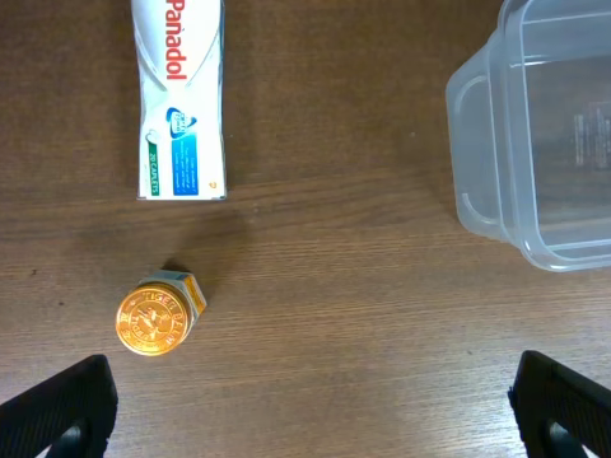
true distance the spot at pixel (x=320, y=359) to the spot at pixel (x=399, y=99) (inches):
7.3
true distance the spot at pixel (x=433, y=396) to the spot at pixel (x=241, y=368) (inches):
5.4
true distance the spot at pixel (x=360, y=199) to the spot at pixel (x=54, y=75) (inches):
8.4
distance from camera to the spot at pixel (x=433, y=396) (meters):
0.291
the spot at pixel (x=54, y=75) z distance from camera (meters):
0.265
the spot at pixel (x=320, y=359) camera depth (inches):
11.2
